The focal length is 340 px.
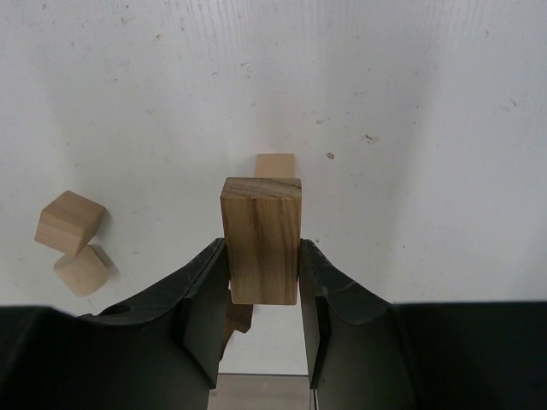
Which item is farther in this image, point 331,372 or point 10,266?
point 10,266

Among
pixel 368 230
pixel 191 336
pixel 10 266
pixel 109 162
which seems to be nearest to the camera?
pixel 191 336

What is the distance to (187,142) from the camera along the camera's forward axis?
22.3 centimetres

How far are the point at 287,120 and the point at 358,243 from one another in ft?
0.363

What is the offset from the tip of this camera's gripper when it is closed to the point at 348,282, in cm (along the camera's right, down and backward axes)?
(2.6, 0.4, 5.6)

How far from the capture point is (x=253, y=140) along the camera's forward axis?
0.221 metres

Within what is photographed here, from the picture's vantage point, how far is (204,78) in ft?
0.662

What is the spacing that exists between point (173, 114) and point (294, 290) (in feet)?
0.456

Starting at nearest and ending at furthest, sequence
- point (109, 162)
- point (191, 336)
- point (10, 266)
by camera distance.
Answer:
point (191, 336) < point (109, 162) < point (10, 266)

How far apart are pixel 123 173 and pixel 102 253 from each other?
79 mm

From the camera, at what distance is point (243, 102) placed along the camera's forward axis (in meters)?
0.209

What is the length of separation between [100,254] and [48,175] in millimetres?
74

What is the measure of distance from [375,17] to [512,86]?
94mm

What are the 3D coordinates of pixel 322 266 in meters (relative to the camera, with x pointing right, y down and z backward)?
(0.015, 0.018, -0.106)

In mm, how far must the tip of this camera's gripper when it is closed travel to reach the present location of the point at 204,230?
120

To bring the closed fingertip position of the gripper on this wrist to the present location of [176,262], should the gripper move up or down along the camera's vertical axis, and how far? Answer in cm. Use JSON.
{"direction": "down", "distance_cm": 2.8}

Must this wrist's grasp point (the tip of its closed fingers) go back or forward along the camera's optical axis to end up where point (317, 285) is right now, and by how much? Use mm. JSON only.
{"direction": "back", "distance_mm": 58}

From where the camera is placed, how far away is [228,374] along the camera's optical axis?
0.352 m

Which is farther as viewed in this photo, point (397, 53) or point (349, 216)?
point (349, 216)

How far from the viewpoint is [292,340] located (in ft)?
1.054

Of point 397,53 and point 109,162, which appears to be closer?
point 397,53

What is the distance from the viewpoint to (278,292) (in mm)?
148

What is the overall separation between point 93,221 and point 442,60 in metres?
0.251

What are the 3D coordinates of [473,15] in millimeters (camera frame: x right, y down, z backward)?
(108, -106, -181)

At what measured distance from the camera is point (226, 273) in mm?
136

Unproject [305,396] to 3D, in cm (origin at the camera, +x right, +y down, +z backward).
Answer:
(3.3, 20.7, -36.8)

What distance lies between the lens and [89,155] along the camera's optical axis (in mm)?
230
